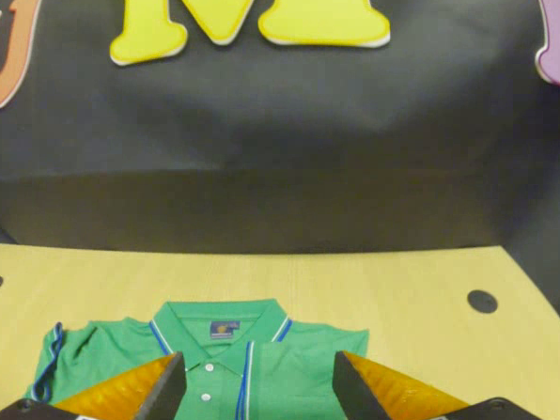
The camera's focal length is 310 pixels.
Operator: is the surface at (241, 255) closer than 80 cm to the camera
Yes or no?
Robot: Yes.
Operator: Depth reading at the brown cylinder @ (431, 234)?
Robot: I can't spot any brown cylinder.
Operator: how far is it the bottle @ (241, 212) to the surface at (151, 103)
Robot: This photo doesn't show any bottle.
Operator: What is the distance between the camera and the wooden table @ (427, 334)?
Robot: 31.7 cm.
